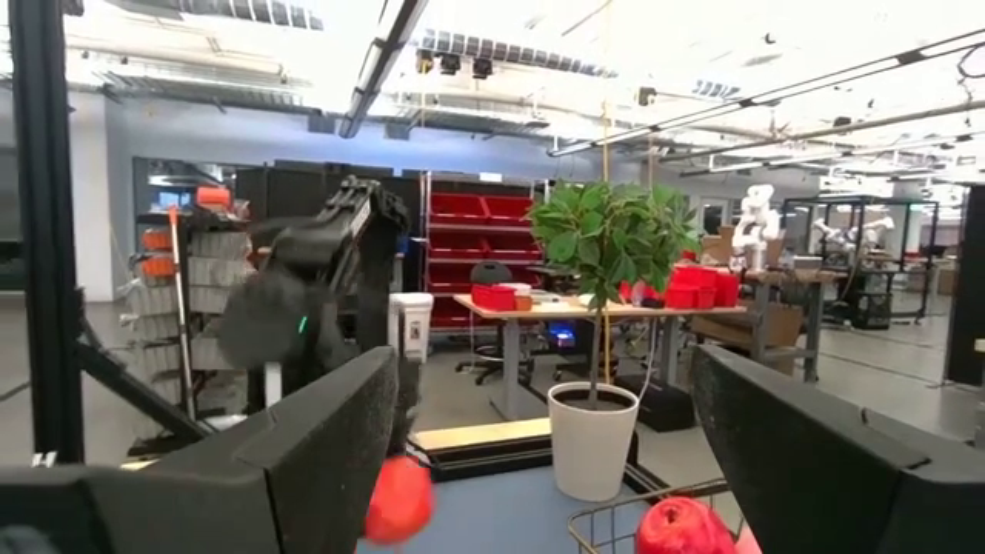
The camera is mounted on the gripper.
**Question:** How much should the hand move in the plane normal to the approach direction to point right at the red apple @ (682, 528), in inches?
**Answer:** 5.7 in to the right, then 11.0 in down.

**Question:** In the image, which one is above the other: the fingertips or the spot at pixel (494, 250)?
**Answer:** The spot at pixel (494, 250).

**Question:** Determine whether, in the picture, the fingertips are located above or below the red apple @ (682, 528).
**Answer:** Above.

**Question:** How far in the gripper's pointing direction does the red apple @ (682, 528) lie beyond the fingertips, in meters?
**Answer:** ~0.213 m.

